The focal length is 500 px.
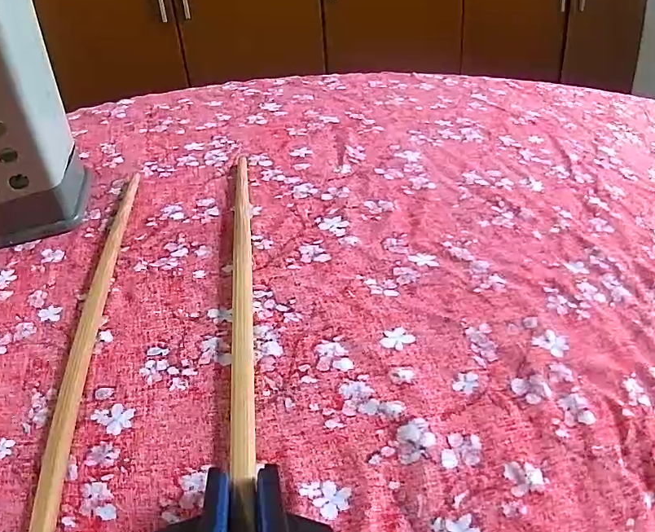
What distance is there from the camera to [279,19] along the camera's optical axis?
4.014 feet

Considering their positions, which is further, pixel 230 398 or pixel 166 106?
pixel 166 106

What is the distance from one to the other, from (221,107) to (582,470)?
0.277 m

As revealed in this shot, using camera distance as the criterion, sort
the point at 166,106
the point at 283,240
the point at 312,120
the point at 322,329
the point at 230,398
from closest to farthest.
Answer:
the point at 230,398 → the point at 322,329 → the point at 283,240 → the point at 312,120 → the point at 166,106

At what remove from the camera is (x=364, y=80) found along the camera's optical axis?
1.114 ft

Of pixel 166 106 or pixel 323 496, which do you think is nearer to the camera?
pixel 323 496

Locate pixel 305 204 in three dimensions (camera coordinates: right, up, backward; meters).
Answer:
(-0.009, 0.027, -0.220)

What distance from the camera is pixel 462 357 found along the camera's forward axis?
15.5 cm

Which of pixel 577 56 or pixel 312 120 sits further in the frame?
pixel 577 56

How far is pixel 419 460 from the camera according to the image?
0.416 feet

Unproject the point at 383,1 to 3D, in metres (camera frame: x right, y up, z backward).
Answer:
(0.177, 0.729, -1.243)

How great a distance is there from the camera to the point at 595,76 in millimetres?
1489

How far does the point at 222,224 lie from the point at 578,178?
191 millimetres

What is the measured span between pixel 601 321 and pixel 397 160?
12.7 centimetres

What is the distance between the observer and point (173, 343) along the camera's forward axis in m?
0.158

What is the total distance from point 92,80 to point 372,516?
1.363 meters

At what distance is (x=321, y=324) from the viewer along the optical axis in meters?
0.165

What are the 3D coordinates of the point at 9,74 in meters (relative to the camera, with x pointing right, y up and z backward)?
(-0.118, 0.081, -0.158)

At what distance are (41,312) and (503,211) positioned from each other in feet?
0.659

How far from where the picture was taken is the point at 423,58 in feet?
4.525

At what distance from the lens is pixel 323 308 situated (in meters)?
0.170

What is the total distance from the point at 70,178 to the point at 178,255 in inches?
2.94

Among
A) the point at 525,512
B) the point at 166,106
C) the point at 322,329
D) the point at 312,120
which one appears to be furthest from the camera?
the point at 166,106
